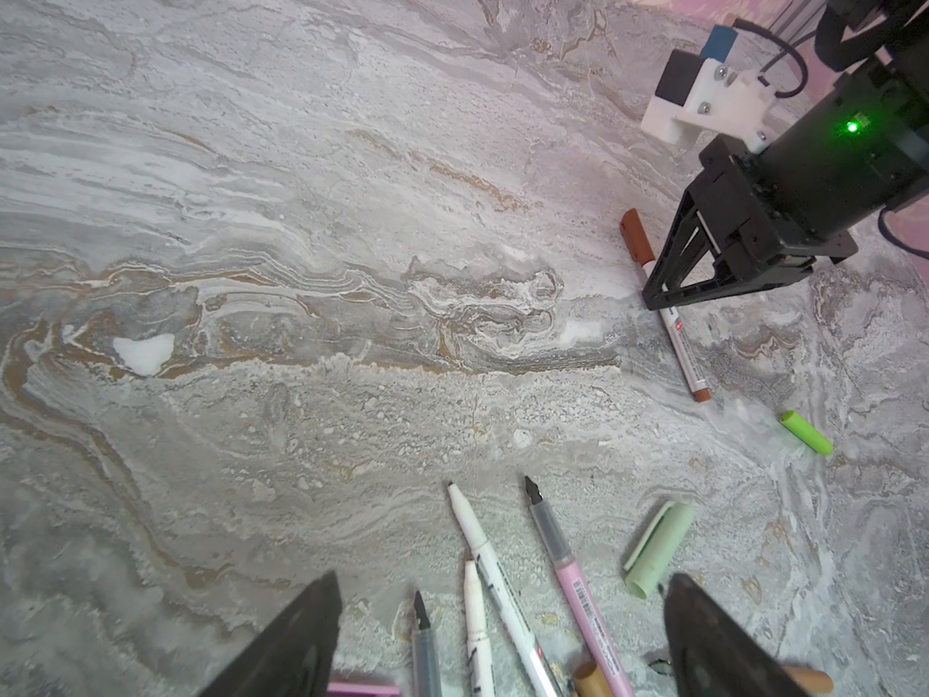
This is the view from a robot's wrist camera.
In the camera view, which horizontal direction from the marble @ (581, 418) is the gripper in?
Left.
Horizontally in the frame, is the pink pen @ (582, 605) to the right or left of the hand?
Right.
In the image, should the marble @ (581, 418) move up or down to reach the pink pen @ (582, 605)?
Down.
